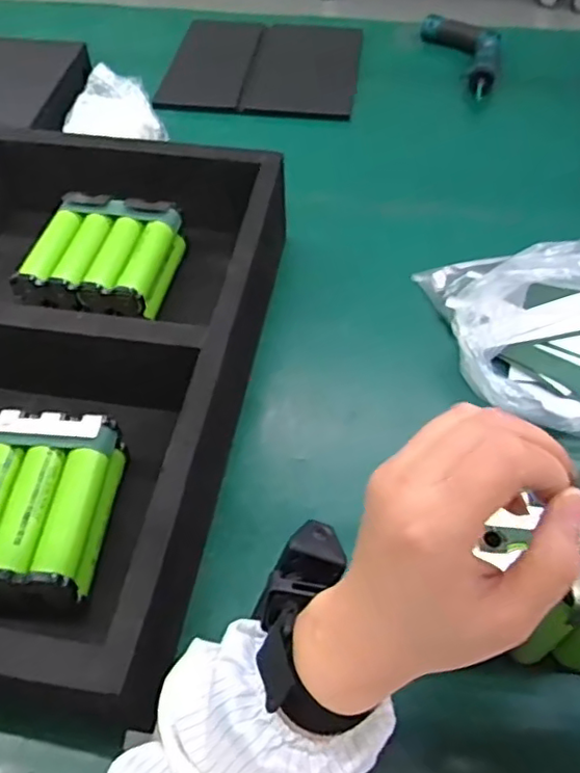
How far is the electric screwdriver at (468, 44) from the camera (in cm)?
105.5
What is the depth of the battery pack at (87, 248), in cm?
68.9
